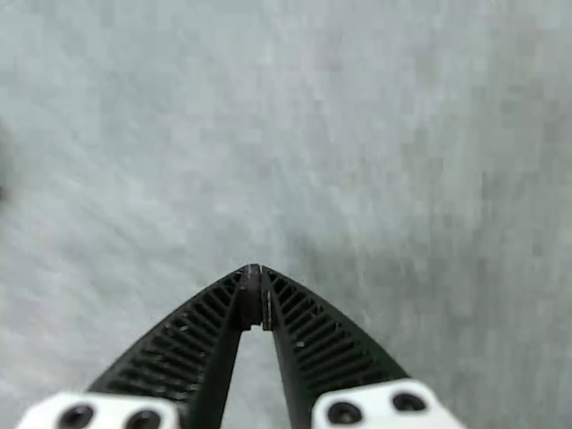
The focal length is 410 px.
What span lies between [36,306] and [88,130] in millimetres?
77

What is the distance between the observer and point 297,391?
81 mm

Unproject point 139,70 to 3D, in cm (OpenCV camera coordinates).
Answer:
(-5.9, -6.1, 17.8)

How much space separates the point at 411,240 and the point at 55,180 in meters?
0.15

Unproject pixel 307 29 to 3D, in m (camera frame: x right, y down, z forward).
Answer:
(0.013, -0.077, 0.172)

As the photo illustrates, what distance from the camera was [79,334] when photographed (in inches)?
6.50

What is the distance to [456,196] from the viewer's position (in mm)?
157

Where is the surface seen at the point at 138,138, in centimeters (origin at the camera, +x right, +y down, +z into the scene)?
(-5.9, -3.1, 17.4)

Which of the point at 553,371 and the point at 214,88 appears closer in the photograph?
the point at 553,371

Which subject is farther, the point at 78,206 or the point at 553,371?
the point at 78,206

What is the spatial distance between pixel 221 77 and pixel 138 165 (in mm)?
51

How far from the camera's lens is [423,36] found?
0.17 meters

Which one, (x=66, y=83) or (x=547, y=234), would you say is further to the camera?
(x=66, y=83)

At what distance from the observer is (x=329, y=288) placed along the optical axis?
15.7cm

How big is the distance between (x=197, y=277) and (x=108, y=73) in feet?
0.32

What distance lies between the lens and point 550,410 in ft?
0.46

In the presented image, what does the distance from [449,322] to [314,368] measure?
85 mm

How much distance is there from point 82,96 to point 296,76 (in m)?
0.09

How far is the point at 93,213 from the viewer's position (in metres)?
0.17

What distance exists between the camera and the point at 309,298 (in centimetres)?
10.9

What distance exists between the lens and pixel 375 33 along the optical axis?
0.17m
